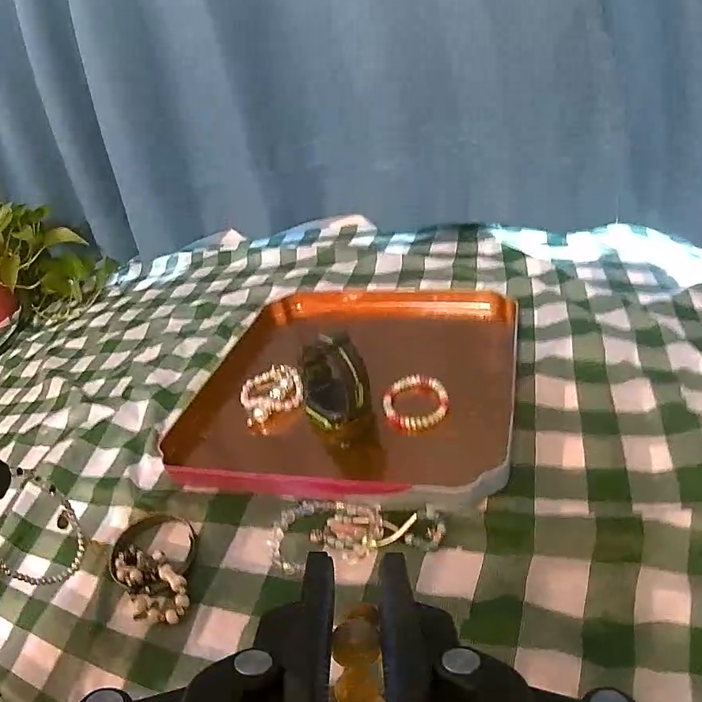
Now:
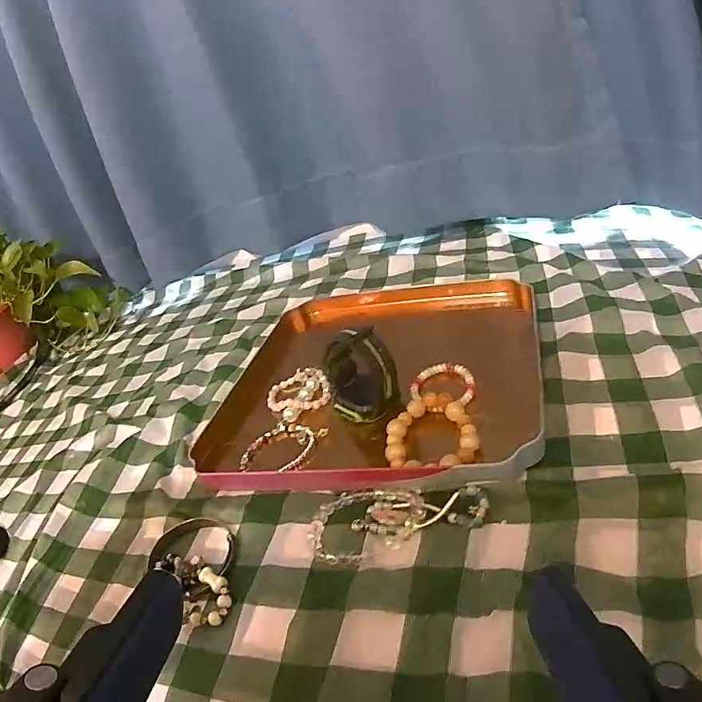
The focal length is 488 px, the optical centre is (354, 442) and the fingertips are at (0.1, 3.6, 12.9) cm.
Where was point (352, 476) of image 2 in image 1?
[315, 485]
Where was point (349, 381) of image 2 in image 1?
[322, 385]
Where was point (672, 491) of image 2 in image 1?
[629, 535]
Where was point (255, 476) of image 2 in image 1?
[220, 474]
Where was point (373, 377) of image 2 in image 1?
[345, 385]
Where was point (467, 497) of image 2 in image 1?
[425, 519]
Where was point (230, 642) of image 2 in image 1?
[185, 641]
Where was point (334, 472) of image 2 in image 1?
[298, 478]
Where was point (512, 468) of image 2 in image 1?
[473, 493]
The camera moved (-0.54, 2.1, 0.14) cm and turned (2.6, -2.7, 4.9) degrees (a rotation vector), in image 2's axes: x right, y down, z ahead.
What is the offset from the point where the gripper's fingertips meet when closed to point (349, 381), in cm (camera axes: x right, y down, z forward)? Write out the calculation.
Same point in image 1: (322, 385)
Lens distortion: small
With the camera's turn undone = (322, 385) rotated by (-2.6, 2.7, -4.9) degrees = (341, 409)
Shift in y = 409 - 381 = 28 px
Pixels from centre = 409 - 442 = -33 px
Depth = (focal length × move down - pixels from centre × move ahead) / shift = (488 × 2.1 - (-33) × 0.14) / 28 = (1024.8 - (-4.62)) / 28 = 1029.42 / 28 = 36.8 cm
Right of the camera = (x - centre x) × depth / focal length = (349 - 354) × 36.8 / 488 = -0.4 cm
Down from the camera = (y - centre y) × depth / focal length = (381 - 442) × 36.8 / 488 = -4.6 cm
From the fingertips = (right, down, depth) - fingertips = (-0.4, -4.6, 36.8) - (0.1, 3.6, 12.9) = (-0.5, -8.2, 23.9) cm
Between the fingers? no
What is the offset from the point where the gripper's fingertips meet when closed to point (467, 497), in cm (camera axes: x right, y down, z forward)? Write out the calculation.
Same point in image 1: (425, 519)
Lens distortion: small
With the camera's turn undone = (425, 519) rotated by (-2.6, 2.7, -4.9) degrees = (457, 535)
Shift in y = 535 - 497 = 38 px
Pixels from centre = 535 - 442 = 93 px
Depth = (focal length × move down - pixels from centre × move ahead) / shift = (488 × 2.1 - 93 × 0.14) / 38 = (1024.8 - 13.02) / 38 = 1011.78 / 38 = 26.6 cm
Right of the camera ≈ 6.3 cm
Down from the camera ≈ 3.1 cm
From the fingertips = (right, down, depth) - fingertips = (6.3, 3.1, 26.6) - (0.1, 3.6, 12.9) = (6.2, -0.5, 13.7) cm
Between the fingers? no
